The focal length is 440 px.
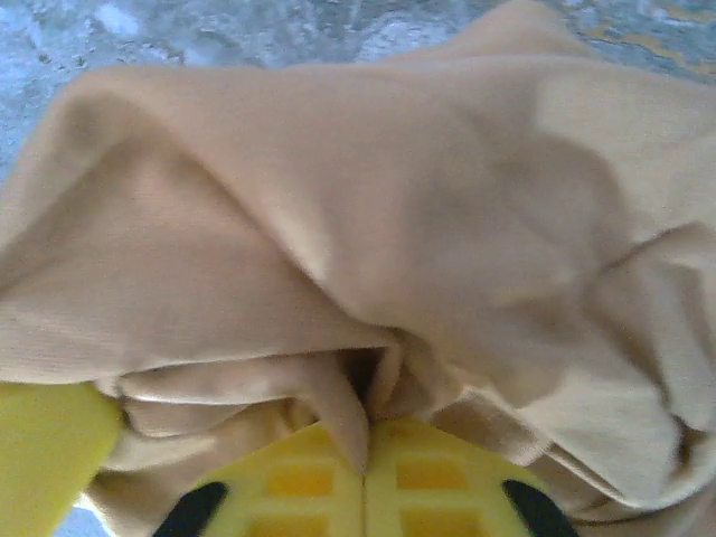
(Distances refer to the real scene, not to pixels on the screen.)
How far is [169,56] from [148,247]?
0.170 m

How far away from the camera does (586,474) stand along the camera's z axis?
10.3 centimetres

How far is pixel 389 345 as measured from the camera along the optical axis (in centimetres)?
7.6

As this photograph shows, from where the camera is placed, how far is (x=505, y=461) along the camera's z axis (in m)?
0.068

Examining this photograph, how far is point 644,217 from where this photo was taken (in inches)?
3.73

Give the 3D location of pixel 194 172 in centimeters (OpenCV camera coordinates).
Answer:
(-2.6, -1.5, 6.7)

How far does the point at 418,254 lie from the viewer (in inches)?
2.85

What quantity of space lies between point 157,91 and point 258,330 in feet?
0.126

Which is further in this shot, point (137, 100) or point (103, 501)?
point (103, 501)

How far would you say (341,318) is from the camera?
7.2 cm

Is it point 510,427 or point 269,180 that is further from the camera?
point 510,427

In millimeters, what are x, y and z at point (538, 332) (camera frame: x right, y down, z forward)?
(35, 13, 86)

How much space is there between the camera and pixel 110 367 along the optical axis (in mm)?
64

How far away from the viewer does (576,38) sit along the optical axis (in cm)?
12.2

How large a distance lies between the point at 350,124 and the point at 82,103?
3.9 centimetres

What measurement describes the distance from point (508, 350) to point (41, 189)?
0.268 ft

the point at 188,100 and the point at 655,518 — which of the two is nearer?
the point at 188,100

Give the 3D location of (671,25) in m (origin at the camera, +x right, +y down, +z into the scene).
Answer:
(0.083, -0.065, 0.115)

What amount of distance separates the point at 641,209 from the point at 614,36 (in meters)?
0.059

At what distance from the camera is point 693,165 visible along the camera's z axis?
97mm

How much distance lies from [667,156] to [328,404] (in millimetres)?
92
